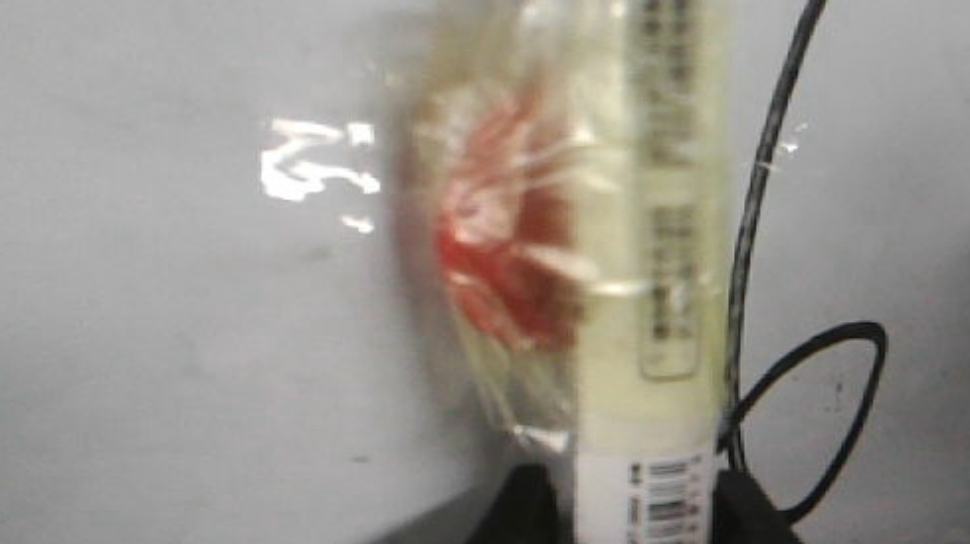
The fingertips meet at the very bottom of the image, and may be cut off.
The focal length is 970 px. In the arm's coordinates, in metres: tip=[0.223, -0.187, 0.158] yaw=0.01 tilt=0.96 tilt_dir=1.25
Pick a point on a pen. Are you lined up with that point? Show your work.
Pen: pixel (658, 226)
Going straight down, the gripper lands at: (625, 542)
Offset right in the picture ≈ -0.015 m (measured in the arm's xy plane; from this camera angle, the point appears right of the landing spot)
Offset up in the picture ≈ 0.021 m
Picture right, in the arm's axes = (cos(yaw), sin(yaw)) = (cos(0.01), sin(0.01)) = (1.000, 0.010)
Picture up, in the arm's axes = (-sin(yaw), cos(yaw)) = (-0.010, 1.000)
Move = offset right × picture right + offset up × picture up = -0.015 × (1.000, 0.010) + 0.021 × (-0.010, 1.000) = (-0.015, 0.021) m
New position = tip + move = (0.223, -0.187) + (-0.015, 0.021) = (0.208, -0.166) m
Length of the move = √((-0.015)² + 0.021²) = 0.026 m
Lined up (within 0.02 m)? 0.026 ≥ 0.02, so no
